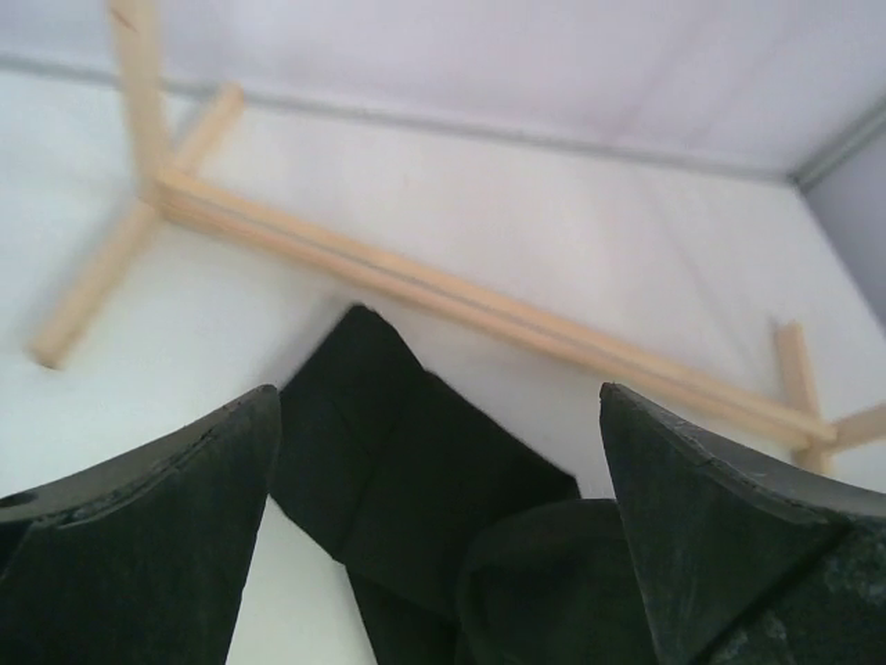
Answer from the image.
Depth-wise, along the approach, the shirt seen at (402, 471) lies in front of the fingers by 7.7 centimeters.
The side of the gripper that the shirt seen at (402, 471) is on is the left.
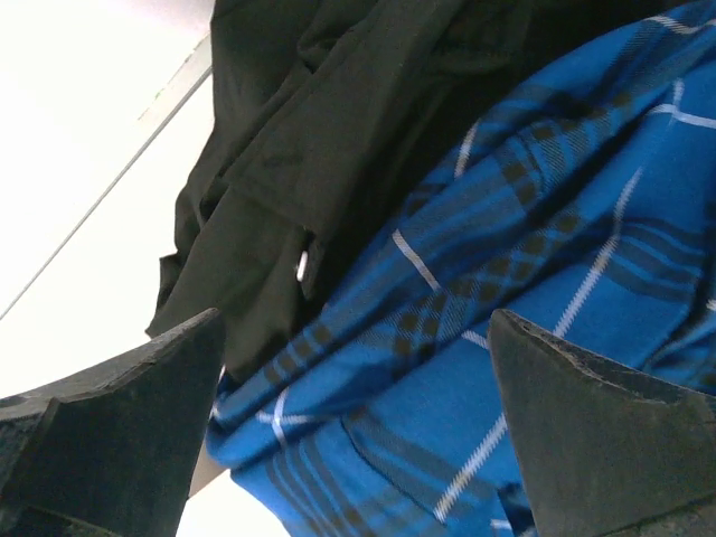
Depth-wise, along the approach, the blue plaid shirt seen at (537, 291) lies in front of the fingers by 2.0 centimeters.
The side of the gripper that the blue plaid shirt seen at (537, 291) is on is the right.
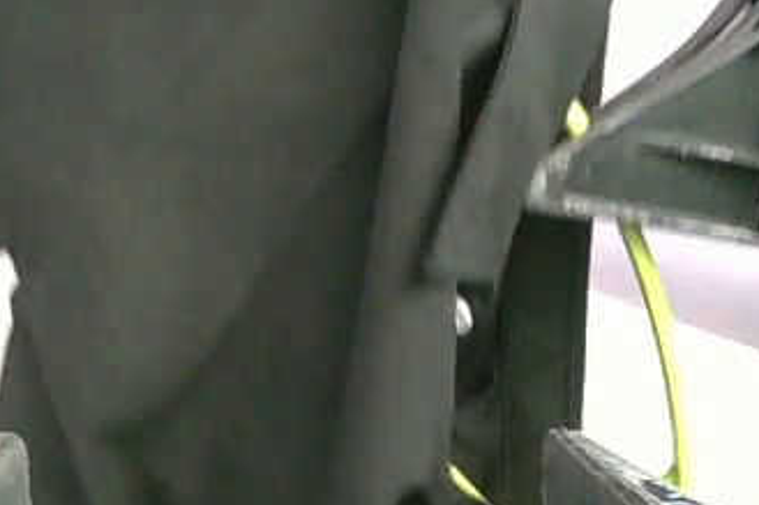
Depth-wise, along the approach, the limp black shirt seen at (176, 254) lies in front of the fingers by 12.5 centimeters.
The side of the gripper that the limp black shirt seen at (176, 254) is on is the left.
